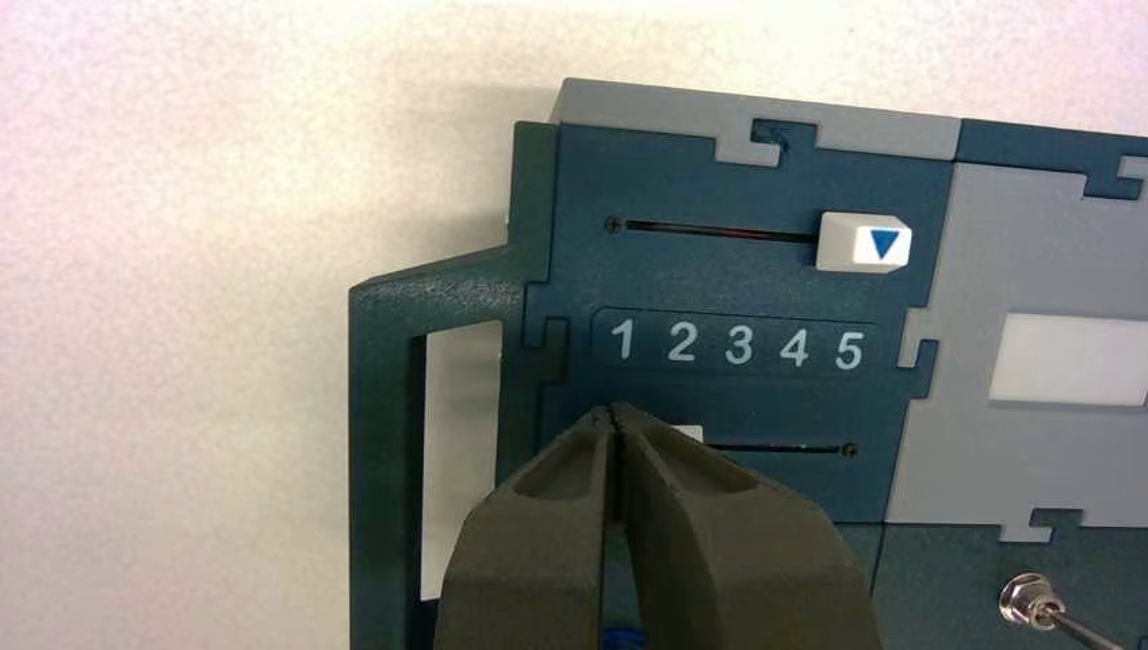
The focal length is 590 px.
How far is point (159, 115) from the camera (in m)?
0.204
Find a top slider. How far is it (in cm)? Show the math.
Position in the image: (864, 244)
Edges: (862, 270), (866, 214)
Span in pixels = sqrt((866 - 862)**2 + (270 - 214)**2) = 56 px
True span ~ 1.3 cm
Distance = focal length * true span / span in pixels = 590 * 1.3 / 56 = 13.7 cm
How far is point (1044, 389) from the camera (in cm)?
16.2
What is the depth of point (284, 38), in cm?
20.3
